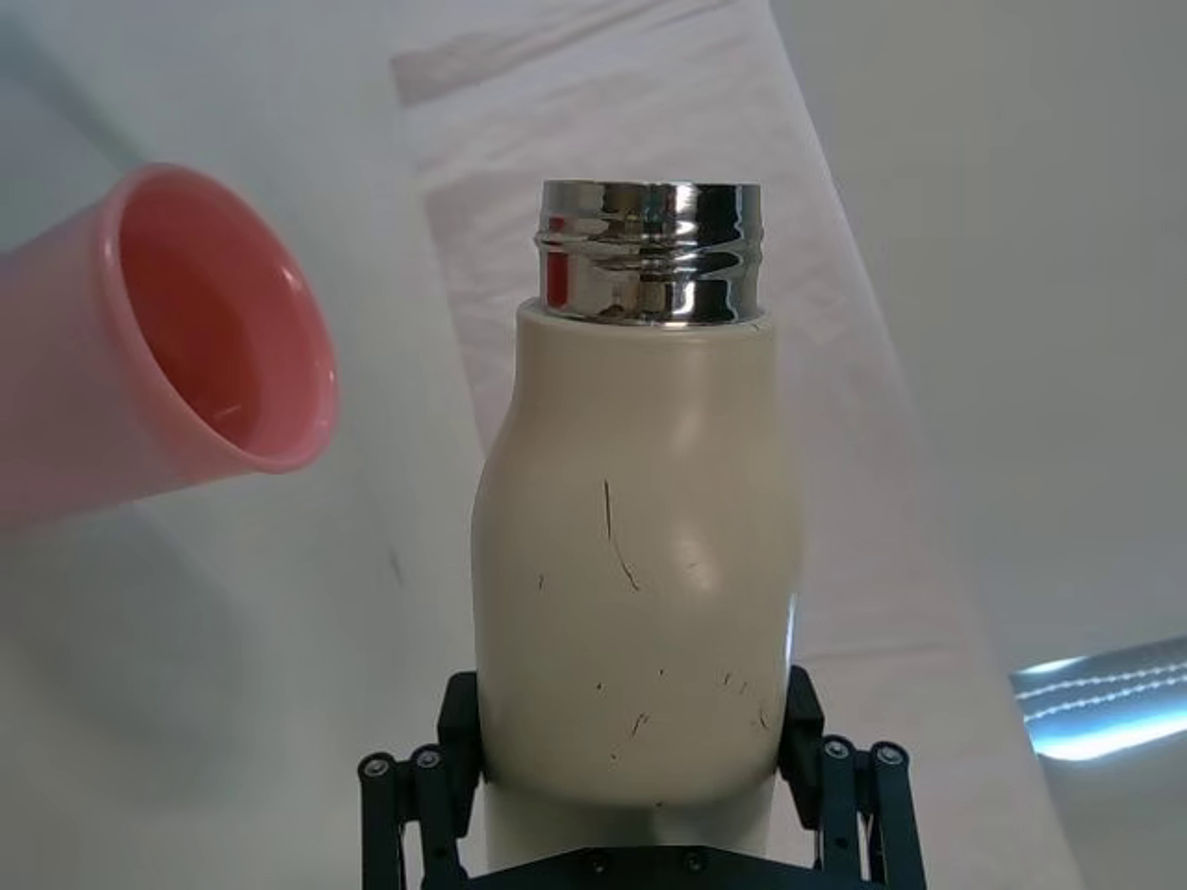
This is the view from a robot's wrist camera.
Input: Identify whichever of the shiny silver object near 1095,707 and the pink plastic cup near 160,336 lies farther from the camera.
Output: shiny silver object
